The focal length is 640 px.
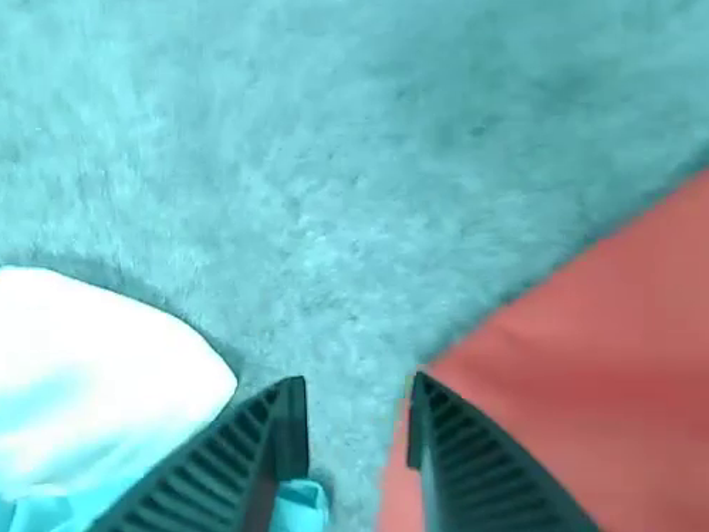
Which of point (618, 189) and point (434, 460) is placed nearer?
point (434, 460)

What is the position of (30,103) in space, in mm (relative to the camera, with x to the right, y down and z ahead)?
(-122, -61, 244)

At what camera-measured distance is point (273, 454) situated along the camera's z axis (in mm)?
118

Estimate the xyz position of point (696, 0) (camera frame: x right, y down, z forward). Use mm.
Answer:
(116, -89, 221)

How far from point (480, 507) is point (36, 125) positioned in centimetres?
22.3

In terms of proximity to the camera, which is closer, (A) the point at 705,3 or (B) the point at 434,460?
(B) the point at 434,460

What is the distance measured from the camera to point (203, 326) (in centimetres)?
24.3

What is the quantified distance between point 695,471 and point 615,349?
0.046 meters

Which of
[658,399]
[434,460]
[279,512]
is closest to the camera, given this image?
[434,460]

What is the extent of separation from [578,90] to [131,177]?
0.165 metres

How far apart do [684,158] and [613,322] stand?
0.062m

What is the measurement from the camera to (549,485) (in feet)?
0.317

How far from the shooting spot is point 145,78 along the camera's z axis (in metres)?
0.239

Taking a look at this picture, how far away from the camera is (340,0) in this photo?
231 mm

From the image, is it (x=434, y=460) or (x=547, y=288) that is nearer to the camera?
(x=434, y=460)

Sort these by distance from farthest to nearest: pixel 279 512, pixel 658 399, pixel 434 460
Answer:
1. pixel 279 512
2. pixel 658 399
3. pixel 434 460

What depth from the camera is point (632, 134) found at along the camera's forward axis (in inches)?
8.91

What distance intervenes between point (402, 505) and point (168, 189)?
5.79 inches

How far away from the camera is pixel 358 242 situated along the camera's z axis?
237 millimetres

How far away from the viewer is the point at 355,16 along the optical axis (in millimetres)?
231

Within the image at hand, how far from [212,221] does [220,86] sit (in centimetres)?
4.9

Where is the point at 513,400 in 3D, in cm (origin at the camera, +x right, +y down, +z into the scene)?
(5.5, 4.7, 22.2)

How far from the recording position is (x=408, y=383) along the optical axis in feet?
0.782
